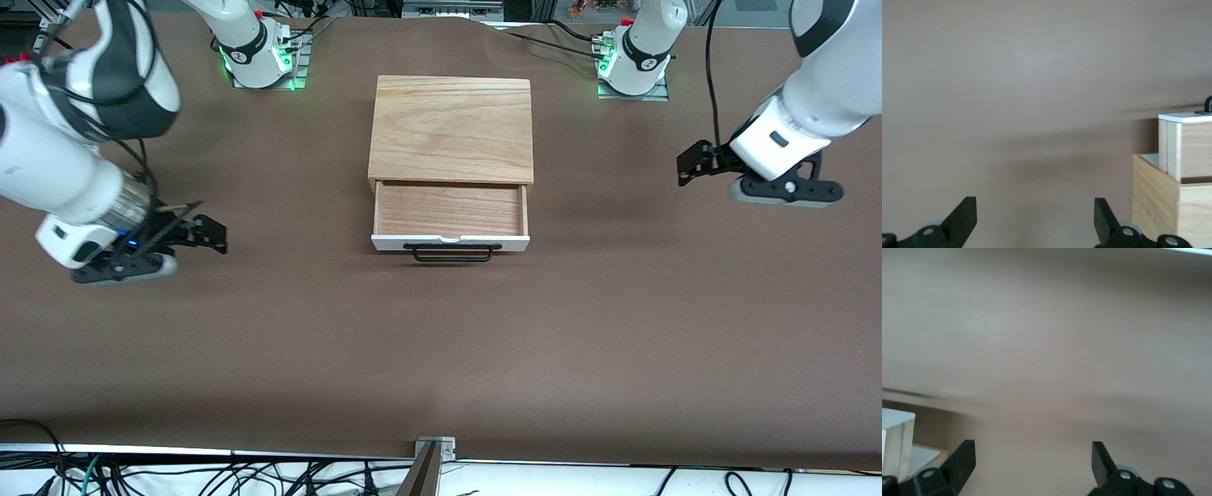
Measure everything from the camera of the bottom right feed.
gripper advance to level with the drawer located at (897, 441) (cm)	17.7
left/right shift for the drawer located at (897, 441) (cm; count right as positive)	-25.2
